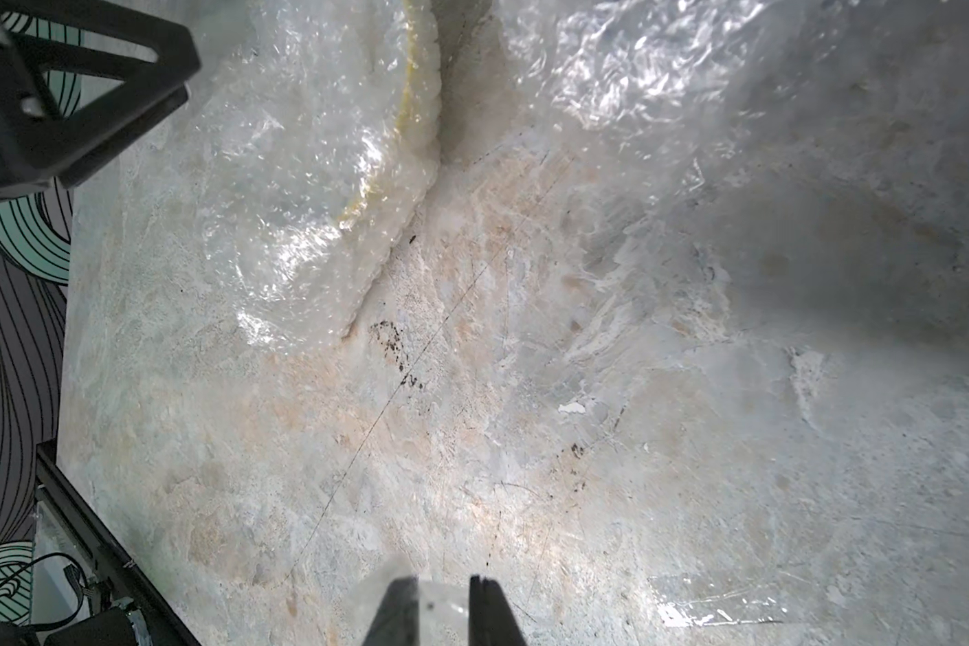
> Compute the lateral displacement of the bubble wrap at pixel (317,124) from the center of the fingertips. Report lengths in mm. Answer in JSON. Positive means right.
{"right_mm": -61}
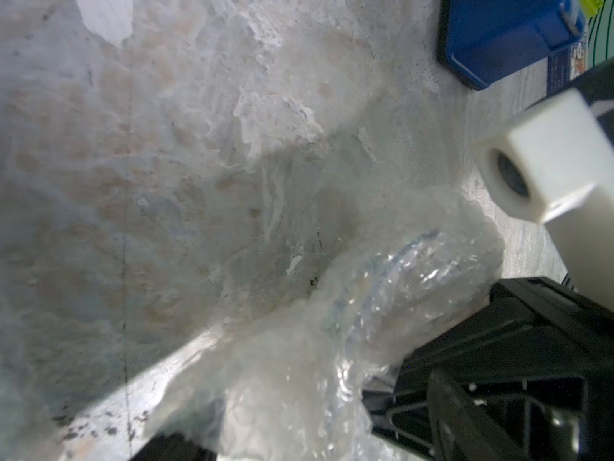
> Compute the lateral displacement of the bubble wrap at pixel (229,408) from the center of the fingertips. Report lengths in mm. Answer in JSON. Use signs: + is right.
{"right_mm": -31}
